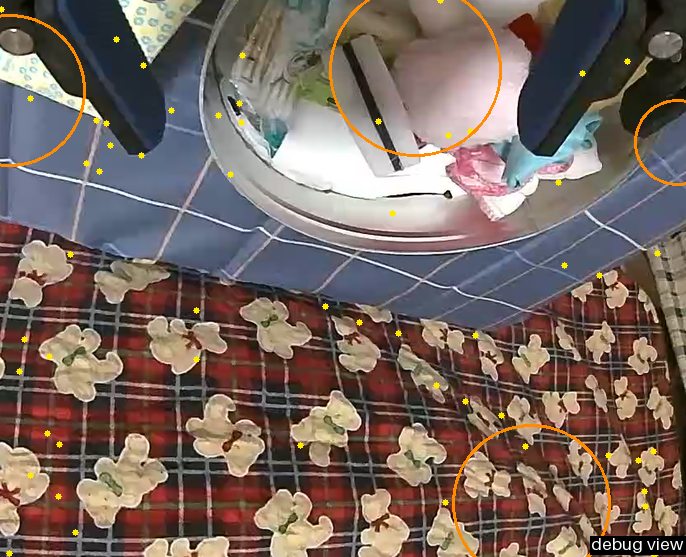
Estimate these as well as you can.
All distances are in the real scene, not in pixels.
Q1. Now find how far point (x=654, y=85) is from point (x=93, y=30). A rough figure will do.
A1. ~15 centimetres

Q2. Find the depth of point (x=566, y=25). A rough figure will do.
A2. ~8 centimetres

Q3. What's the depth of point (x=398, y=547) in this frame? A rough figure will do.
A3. ~46 centimetres

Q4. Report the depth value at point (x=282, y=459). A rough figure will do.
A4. ~44 centimetres

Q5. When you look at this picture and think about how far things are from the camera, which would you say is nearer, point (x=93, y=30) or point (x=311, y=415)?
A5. point (x=93, y=30)

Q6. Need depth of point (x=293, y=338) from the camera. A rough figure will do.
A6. ~52 centimetres

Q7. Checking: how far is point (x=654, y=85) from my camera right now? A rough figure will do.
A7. ~12 centimetres

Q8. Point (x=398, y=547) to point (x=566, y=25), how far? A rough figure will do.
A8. ~49 centimetres

